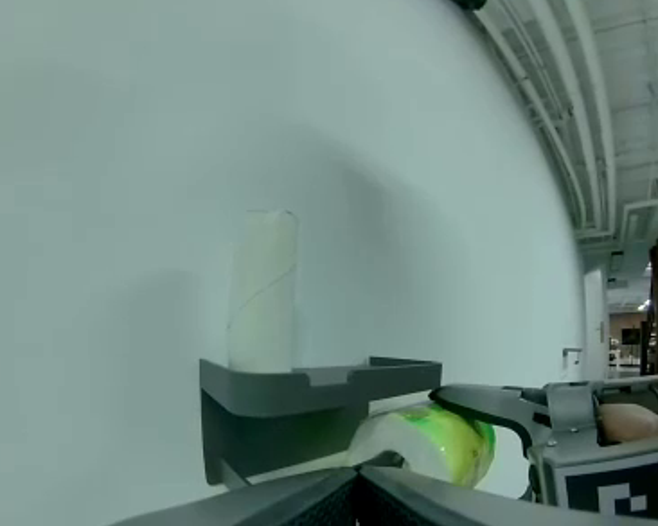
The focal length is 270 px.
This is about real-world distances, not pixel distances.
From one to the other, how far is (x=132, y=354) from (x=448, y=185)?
19.17 inches

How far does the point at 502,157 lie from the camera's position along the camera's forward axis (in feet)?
2.446

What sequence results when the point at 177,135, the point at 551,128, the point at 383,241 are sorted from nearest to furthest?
1. the point at 177,135
2. the point at 383,241
3. the point at 551,128

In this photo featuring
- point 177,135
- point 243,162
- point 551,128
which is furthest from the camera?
point 551,128

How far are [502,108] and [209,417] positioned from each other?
129.0 centimetres

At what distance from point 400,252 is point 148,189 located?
0.872 ft

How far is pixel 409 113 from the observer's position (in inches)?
16.45

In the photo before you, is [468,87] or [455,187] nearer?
[455,187]

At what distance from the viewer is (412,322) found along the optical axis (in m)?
0.325

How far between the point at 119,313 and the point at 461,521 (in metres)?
0.208

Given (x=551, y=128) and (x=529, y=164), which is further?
(x=551, y=128)

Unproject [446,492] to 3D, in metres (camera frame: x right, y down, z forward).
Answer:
(0.037, 0.071, 0.061)

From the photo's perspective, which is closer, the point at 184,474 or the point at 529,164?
the point at 184,474

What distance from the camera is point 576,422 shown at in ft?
0.340

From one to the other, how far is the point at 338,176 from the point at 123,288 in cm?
22.4

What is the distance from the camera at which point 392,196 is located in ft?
1.136

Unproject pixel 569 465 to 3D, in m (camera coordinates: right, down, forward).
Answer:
(0.116, 0.092, 0.077)

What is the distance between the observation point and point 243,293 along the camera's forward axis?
158mm

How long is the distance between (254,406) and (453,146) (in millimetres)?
566

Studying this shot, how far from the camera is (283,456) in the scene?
19.1cm

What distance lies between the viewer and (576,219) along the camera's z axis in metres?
2.381

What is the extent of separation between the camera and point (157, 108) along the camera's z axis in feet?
0.641

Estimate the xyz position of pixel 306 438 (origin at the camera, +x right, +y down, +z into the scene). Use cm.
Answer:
(-2.3, 15.3, 20.7)
